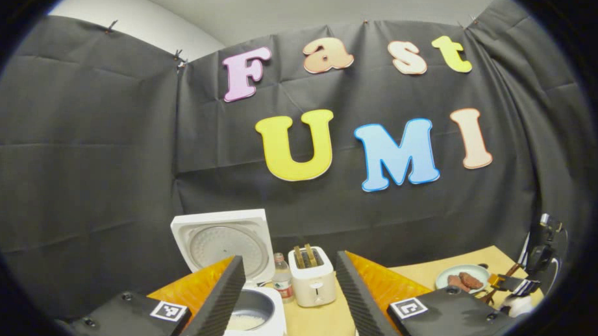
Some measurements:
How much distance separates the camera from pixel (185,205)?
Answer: ~1.059 meters
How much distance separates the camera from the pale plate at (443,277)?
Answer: ~0.498 meters
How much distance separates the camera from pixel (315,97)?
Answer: ~0.946 meters
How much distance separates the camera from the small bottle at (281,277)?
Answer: ~0.619 meters
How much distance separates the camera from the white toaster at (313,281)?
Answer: ~0.557 meters
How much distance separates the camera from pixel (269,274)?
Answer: ~0.533 meters
